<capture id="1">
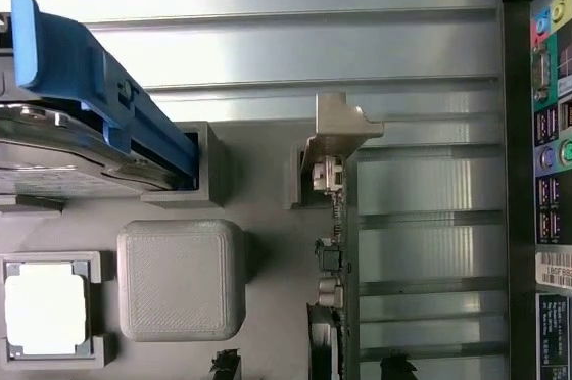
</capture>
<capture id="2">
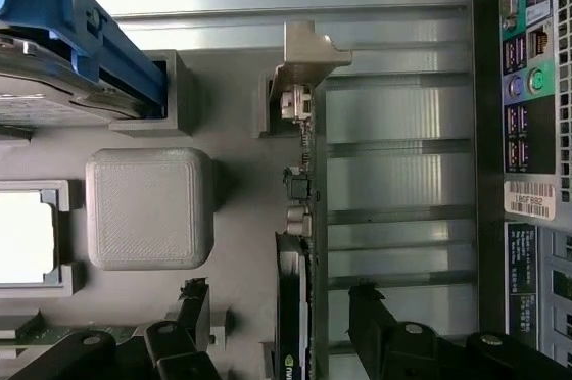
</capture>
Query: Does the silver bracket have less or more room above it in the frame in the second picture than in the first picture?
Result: less
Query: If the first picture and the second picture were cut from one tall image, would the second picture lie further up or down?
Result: down
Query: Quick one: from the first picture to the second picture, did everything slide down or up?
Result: up
